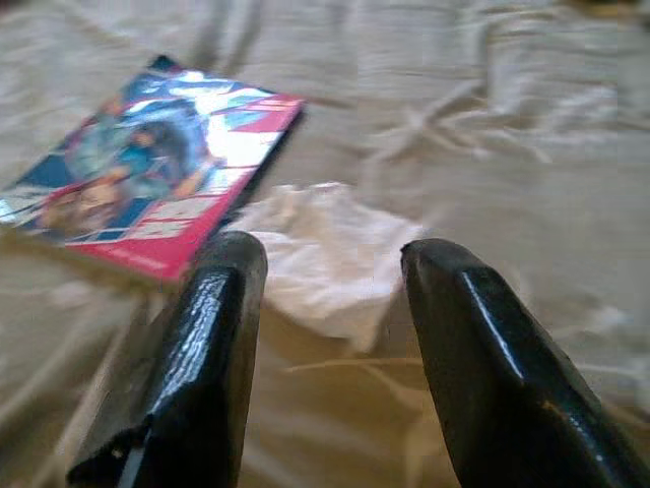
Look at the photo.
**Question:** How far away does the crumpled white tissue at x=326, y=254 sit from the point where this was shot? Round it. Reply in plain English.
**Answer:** The crumpled white tissue at x=326, y=254 lies at roughly 24 centimetres from the camera.

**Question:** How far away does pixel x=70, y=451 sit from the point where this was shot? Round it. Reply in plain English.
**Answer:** Pixel x=70, y=451 lies at roughly 21 centimetres from the camera.

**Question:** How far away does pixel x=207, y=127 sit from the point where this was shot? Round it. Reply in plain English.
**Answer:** Pixel x=207, y=127 lies at roughly 33 centimetres from the camera.

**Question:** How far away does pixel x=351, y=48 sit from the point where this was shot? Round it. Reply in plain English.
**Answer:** Pixel x=351, y=48 lies at roughly 44 centimetres from the camera.

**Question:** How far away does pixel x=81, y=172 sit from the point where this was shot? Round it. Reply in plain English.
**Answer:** Pixel x=81, y=172 lies at roughly 29 centimetres from the camera.

